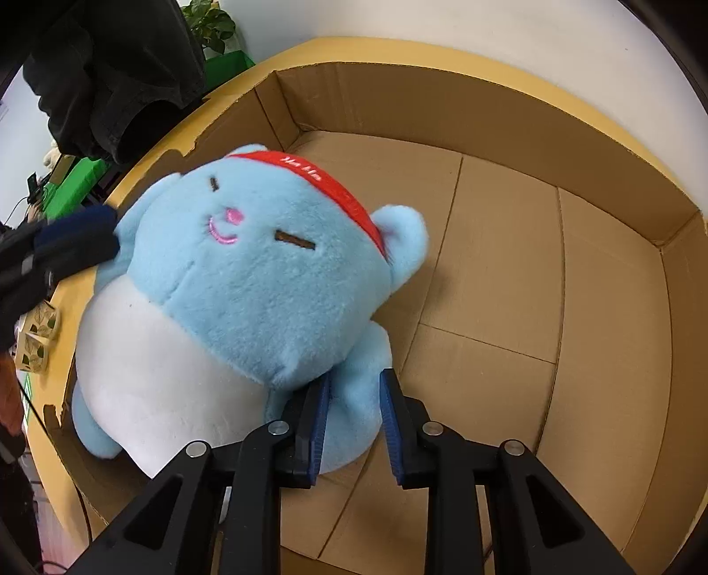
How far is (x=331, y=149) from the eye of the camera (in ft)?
0.81

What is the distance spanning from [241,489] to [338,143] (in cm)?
29.3

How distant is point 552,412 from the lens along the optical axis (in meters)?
0.13

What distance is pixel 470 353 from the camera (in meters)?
0.16

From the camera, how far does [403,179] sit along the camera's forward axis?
218 mm

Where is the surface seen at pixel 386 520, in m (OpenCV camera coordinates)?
(0.022, 0.132, 0.131)

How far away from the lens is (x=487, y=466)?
0.213ft

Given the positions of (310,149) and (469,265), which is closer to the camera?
(469,265)

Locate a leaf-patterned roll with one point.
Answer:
(36, 341)

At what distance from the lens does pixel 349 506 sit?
138 millimetres

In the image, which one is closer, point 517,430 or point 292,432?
point 292,432

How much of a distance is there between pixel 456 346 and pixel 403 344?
0.03 m

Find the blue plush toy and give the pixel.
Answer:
(248, 287)

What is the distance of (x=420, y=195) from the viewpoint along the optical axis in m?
0.21

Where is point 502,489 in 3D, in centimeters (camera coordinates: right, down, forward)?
(4.4, 5.3, 5.7)

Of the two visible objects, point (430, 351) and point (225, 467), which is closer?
point (225, 467)

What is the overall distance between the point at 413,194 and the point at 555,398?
18.9cm

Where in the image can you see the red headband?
(336, 190)

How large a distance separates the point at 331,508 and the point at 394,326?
127 mm

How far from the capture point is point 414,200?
0.682 ft
